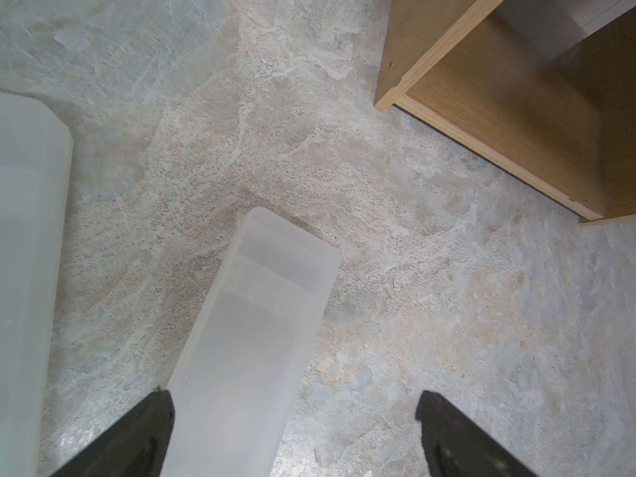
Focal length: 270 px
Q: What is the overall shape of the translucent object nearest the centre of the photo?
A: An elongated rectangle
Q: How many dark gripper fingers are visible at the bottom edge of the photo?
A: Two dark gripper fingers are visible.
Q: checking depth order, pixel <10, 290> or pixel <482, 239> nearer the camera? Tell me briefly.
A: Pixel <10, 290> is closest.
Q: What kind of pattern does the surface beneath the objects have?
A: A mottled, stone-like pattern
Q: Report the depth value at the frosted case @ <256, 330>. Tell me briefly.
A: 14.9 cm from the camera.
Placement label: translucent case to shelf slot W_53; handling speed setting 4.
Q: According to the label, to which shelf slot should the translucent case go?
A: The translucent case should go to shelf slot W_53.
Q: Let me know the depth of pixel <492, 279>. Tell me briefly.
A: Depth: 26.9 cm.
